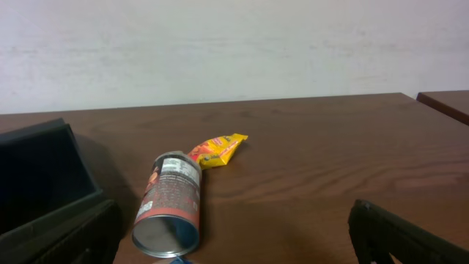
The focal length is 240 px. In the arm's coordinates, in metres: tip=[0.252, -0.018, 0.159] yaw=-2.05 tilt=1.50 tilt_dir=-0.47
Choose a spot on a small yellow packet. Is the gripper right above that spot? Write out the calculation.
Small yellow packet: pixel (212, 153)
Spot straight below the gripper: below the picture
Offset right in the picture ≈ -0.039 m
Offset up in the picture ≈ 0.246 m
Picture right, in the arm's axes = (cos(yaw), sin(yaw)) = (cos(-2.05), sin(-2.05)) = (-0.461, -0.887)
Picture up, in the arm's axes = (-sin(yaw), cos(yaw)) = (0.887, -0.461)
Move = offset right * picture right + offset up * picture up = -0.039 * (-0.461, -0.887) + 0.246 * (0.887, -0.461) = (0.236, -0.079) m
New position = tip + move = (0.252, -0.018) + (0.236, -0.079) = (0.488, -0.097) m
Distance to move = sqrt(0.236^2 + (-0.079)^2) = 0.249 m
Lined up (within 0.02 m)? 0.249 >= 0.02, so no
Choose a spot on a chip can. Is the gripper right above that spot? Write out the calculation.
Chip can: pixel (165, 233)
Spot straight below the gripper: below the picture
Offset right in the picture ≈ -0.072 m
Offset up in the picture ≈ 0.089 m
Picture right, in the arm's axes = (cos(yaw), sin(yaw)) = (cos(-2.05), sin(-2.05)) = (-0.461, -0.887)
Picture up, in the arm's axes = (-sin(yaw), cos(yaw)) = (0.887, -0.461)
Move = offset right * picture right + offset up * picture up = -0.072 * (-0.461, -0.887) + 0.089 * (0.887, -0.461) = (0.112, 0.023) m
New position = tip + move = (0.252, -0.018) + (0.112, 0.023) = (0.364, 0.005) m
Distance to move = sqrt(0.112^2 + 0.023^2) = 0.114 m
Lined up (within 0.02 m)? 0.114 >= 0.02, so no
